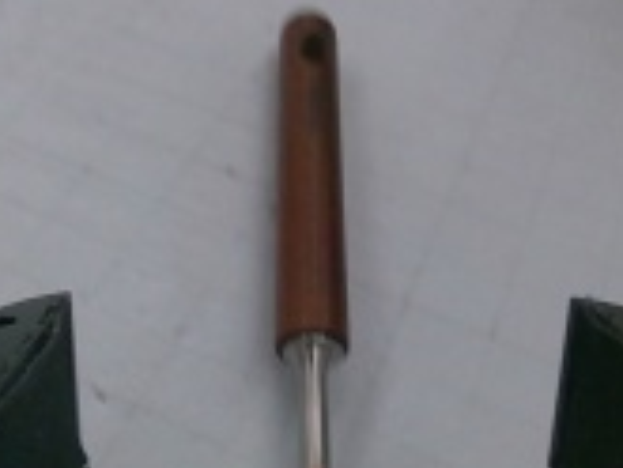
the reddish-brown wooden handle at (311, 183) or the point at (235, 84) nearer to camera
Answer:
the reddish-brown wooden handle at (311, 183)
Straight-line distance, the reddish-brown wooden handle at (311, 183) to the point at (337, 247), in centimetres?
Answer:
2.1 cm
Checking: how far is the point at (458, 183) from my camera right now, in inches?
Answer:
9.8 in
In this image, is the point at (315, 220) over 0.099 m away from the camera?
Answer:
yes
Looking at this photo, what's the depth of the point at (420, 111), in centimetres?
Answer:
26.7 cm
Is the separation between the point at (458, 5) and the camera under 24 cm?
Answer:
no
